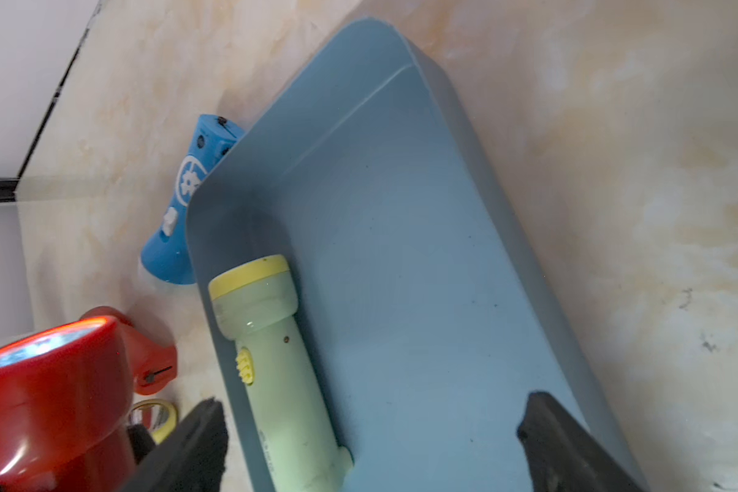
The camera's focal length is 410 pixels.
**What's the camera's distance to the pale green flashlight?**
0.223 m

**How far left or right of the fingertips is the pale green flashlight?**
0.054 m left

